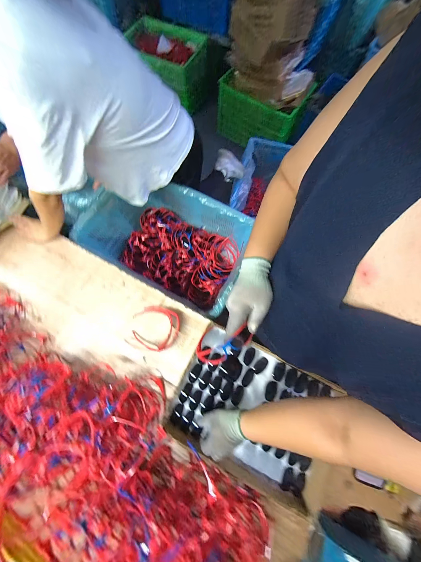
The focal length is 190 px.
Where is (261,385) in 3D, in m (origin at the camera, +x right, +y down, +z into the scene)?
(0.153, 0.311, 0.566)

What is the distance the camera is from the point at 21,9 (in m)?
0.276

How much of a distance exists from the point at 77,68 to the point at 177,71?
1.957 m

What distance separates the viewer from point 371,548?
450 mm

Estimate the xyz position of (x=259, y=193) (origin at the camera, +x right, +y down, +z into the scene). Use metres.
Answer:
(0.406, -0.717, 1.565)

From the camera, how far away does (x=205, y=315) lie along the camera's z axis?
657mm

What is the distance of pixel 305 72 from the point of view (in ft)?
4.807

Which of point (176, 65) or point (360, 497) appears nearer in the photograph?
point (360, 497)

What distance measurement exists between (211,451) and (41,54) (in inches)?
33.45

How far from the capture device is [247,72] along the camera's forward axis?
127.8 cm

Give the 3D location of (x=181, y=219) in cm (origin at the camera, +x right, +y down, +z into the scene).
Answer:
(-15.7, -32.9, 101.7)

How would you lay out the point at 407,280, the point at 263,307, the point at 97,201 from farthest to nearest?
the point at 97,201 > the point at 263,307 > the point at 407,280

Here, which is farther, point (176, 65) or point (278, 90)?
point (176, 65)

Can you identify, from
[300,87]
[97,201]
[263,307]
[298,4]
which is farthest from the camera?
[300,87]

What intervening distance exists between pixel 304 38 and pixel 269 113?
51.7cm

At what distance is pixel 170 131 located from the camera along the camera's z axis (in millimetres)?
584

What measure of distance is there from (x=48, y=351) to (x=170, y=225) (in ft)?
2.302

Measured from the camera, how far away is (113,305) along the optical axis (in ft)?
2.147

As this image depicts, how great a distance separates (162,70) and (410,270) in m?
2.407

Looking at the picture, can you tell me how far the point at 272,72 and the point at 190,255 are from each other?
152.4 cm

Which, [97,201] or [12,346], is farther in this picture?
[97,201]

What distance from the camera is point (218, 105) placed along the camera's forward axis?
1.529m

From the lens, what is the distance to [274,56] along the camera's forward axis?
4.225 ft
